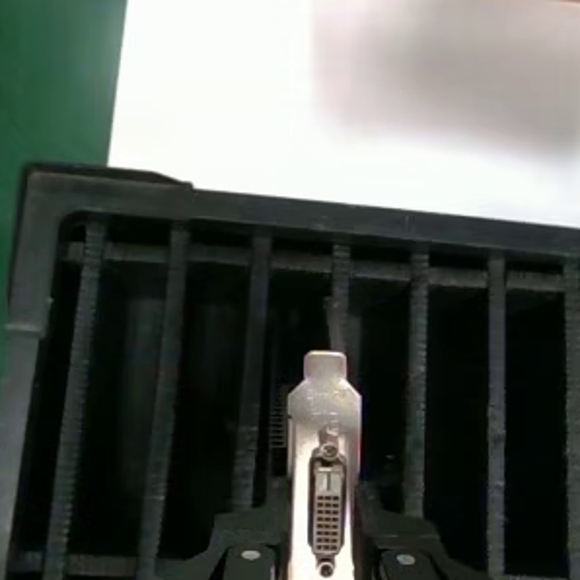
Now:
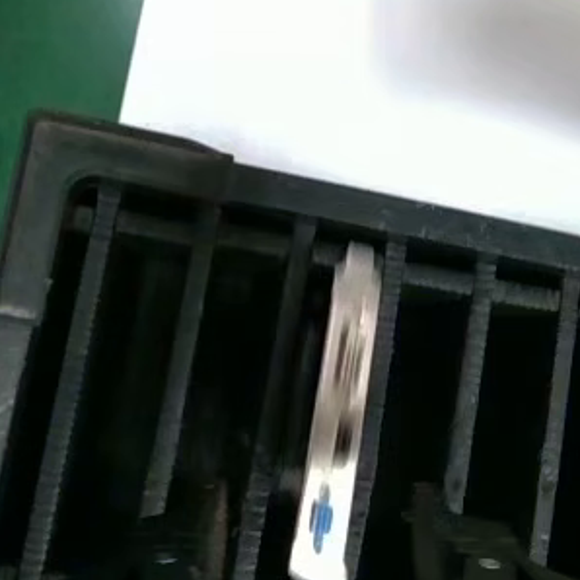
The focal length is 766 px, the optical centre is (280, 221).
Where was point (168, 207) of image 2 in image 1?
[145, 234]
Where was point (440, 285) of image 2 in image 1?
[382, 275]
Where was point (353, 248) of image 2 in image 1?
[305, 252]
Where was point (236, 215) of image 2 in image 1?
[203, 236]
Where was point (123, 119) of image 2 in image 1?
hidden
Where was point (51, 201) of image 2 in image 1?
[47, 233]
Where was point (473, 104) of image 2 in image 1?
[413, 133]
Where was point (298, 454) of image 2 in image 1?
[277, 430]
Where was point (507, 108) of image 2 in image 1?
[443, 133]
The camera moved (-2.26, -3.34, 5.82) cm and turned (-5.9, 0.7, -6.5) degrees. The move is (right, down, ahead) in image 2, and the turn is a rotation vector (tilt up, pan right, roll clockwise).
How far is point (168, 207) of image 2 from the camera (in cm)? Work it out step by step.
In image 1: (145, 234)
Lens distortion: small
Corrected for the turn = (145, 234) rotated by (5.9, -0.7, 6.5) degrees = (139, 139)
Parallax in y = 139 - 207 = -68 px
Pixels from centre = 139 - 221 = -82 px
Depth = (focal length * move down - pixels from centre * move ahead) / parallax = (766 * (-3.34) - (-82) * 5.82) / (-68) = (-2558.44 - (-477.24)) / (-68) = -2081.2 / (-68) = 30.6 cm
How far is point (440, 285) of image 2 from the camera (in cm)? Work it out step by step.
In image 1: (382, 275)
Lens distortion: small
Corrected for the turn = (382, 275) rotated by (5.9, -0.7, 6.5) degrees = (370, 207)
Parallax in y = 207 - 285 = -78 px
Pixels from centre = 207 - 221 = -14 px
Depth = (focal length * move down - pixels from centre * move ahead) / parallax = (766 * (-3.34) - (-14) * 5.82) / (-78) = (-2558.44 - (-81.48)) / (-78) = -2476.96 / (-78) = 31.8 cm
